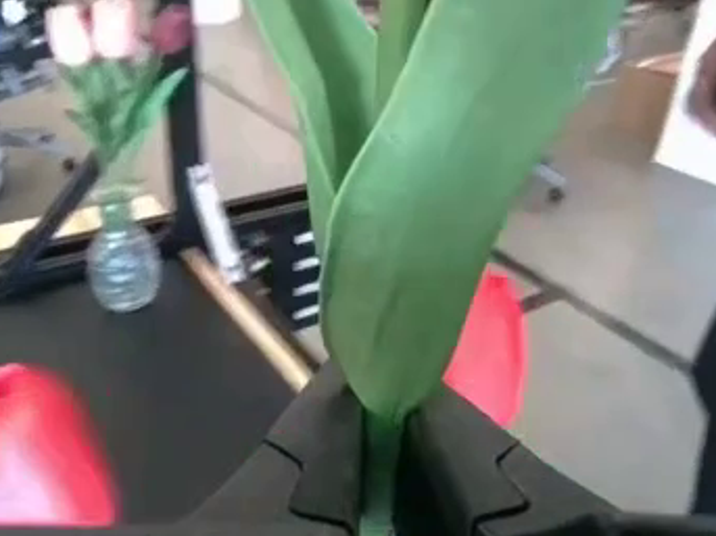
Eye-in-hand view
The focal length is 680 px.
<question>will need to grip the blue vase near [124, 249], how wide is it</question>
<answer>The width across the blue vase near [124, 249] works out to 7.2 centimeters.</answer>
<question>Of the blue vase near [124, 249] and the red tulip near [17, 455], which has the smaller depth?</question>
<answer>In this photo, of the blue vase near [124, 249] and the red tulip near [17, 455], the one closer to the camera is the red tulip.</answer>
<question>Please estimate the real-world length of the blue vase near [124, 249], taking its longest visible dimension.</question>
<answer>The estimate for the length of the blue vase near [124, 249] is 13.4 centimeters.</answer>
